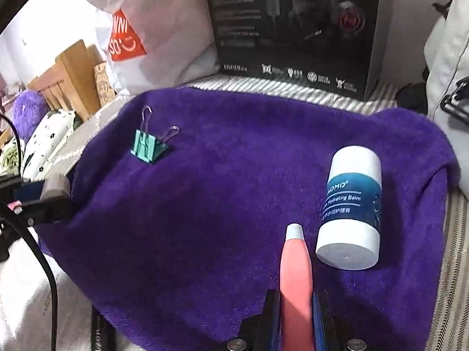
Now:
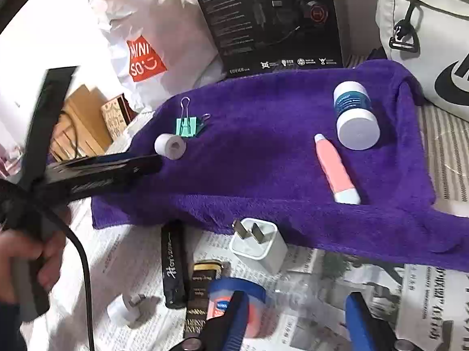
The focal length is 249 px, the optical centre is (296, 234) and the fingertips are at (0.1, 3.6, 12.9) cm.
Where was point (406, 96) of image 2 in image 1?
[439, 199]
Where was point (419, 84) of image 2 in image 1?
[459, 171]
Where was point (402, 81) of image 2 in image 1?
[440, 168]
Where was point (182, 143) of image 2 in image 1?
[132, 171]
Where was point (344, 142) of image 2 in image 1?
[323, 258]
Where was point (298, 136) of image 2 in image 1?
[271, 215]
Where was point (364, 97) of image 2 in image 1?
[371, 189]
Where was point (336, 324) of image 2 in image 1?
out of view
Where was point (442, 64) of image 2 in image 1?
out of view
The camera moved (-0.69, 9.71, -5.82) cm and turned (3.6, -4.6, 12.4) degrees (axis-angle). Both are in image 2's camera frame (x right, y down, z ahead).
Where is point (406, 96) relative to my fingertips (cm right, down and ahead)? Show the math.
Match in image 1: (439, 199)
Lens distortion: too large to triangulate
Depth ≈ 19.4 cm
Right of the camera ≈ 10.4 cm
Down from the camera ≈ -13.2 cm
Offset = (right, down, depth) − fingertips = (10.4, -13.2, 19.4) − (0.1, 3.6, 12.9) = (10.3, -16.8, 6.5) cm
Between the fingers? no
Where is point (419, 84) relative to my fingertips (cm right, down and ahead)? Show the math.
Match in image 1: (459, 171)
Lens distortion: too large to triangulate
Depth ≈ 21.1 cm
Right of the camera ≈ 13.4 cm
Down from the camera ≈ -16.4 cm
Offset = (right, down, depth) − fingertips = (13.4, -16.4, 21.1) − (0.1, 3.6, 12.9) = (13.3, -20.0, 8.2) cm
Between the fingers? no
